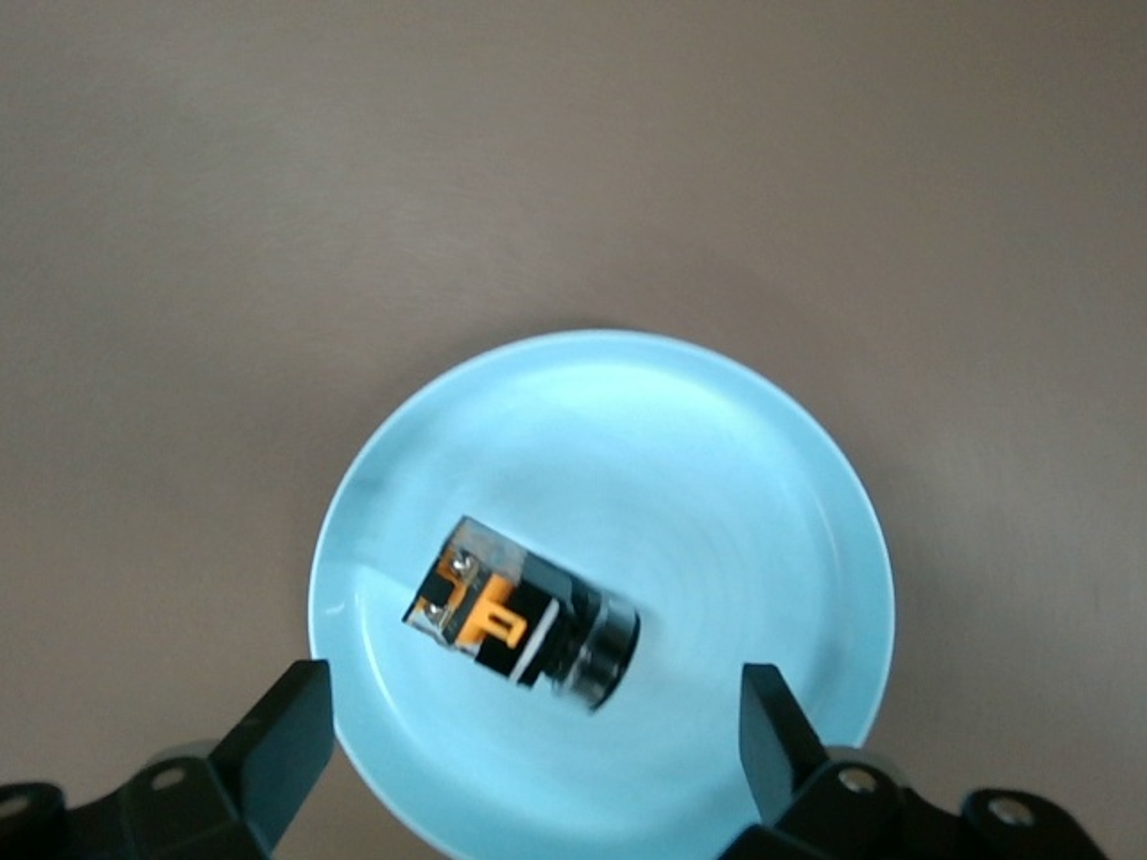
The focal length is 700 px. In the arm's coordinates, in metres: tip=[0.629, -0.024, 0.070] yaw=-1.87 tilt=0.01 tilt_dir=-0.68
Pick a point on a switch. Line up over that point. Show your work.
Switch: pixel (522, 619)
Where the gripper would land: (543, 640)
Gap right in the picture ~ -0.007 m
Gap up in the picture ~ 0.006 m
Picture right, in the arm's axes = (cos(yaw), sin(yaw)) = (cos(-1.87), sin(-1.87)) = (-0.295, -0.956)
Picture up, in the arm's axes = (-sin(yaw), cos(yaw)) = (0.956, -0.295)
Move = gap right * picture right + gap up * picture up = -0.007 * (-0.295, -0.956) + 0.006 * (0.956, -0.295) = (0.008, 0.005) m
New position = tip + move = (0.629, -0.024) + (0.008, 0.005) = (0.637, -0.019) m
Length of the move = sqrt(0.008**2 + 0.005**2) = 0.009 m
Lined up before the move (within 0.02 m)? 0.009 < 0.02, so yes
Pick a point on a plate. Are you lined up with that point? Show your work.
Plate: pixel (717, 466)
Where the gripper would land: (543, 640)
Gap right in the picture ~ 0.056 m
Gap up in the picture ~ 0.047 m
Picture right, in the arm's axes = (cos(yaw), sin(yaw)) = (cos(-1.87), sin(-1.87)) = (-0.295, -0.956)
Picture up, in the arm's axes = (-sin(yaw), cos(yaw)) = (0.956, -0.295)
Move = gap right * picture right + gap up * picture up = 0.056 * (-0.295, -0.956) + 0.047 * (0.956, -0.295) = (0.028, -0.067) m
New position = tip + move = (0.629, -0.024) + (0.028, -0.067) = (0.657, -0.091) m
Length of the move = sqrt(0.028**2 + (-0.067)**2) = 0.073 m
Lined up (within 0.02 m)? 0.073 >= 0.02, so no
